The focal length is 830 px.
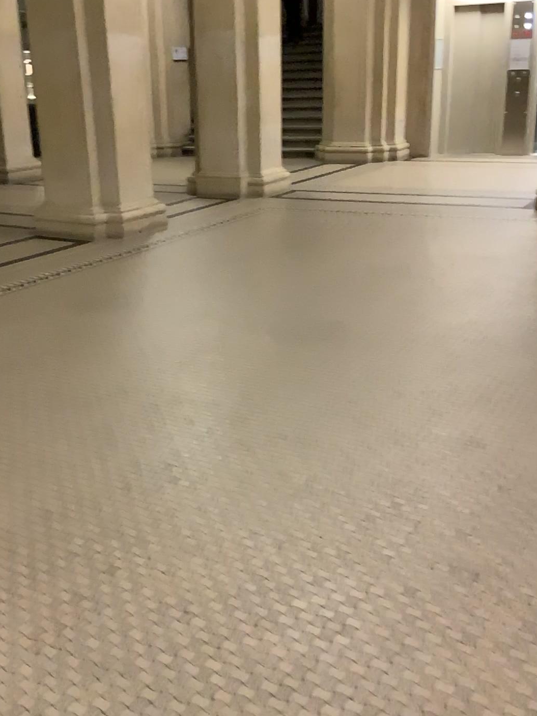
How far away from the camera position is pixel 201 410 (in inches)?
140

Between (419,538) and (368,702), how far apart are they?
0.73 m

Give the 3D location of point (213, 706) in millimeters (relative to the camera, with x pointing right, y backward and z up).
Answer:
(-127, -1899, -797)

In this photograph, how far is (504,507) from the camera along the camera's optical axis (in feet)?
8.96

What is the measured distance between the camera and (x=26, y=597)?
2287 mm

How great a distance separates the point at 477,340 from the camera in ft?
14.2

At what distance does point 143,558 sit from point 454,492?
108 cm

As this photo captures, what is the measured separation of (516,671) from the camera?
201 centimetres

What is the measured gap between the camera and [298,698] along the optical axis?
6.30 feet

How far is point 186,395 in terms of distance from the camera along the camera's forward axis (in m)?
3.72

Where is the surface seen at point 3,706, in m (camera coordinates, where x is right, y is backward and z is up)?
(-0.61, -1.90, -0.81)

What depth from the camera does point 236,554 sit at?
2.49 meters

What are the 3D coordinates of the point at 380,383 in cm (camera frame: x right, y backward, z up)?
(51, -380, -12)

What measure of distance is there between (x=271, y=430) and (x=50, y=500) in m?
0.95

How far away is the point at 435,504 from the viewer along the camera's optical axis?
9.07 feet
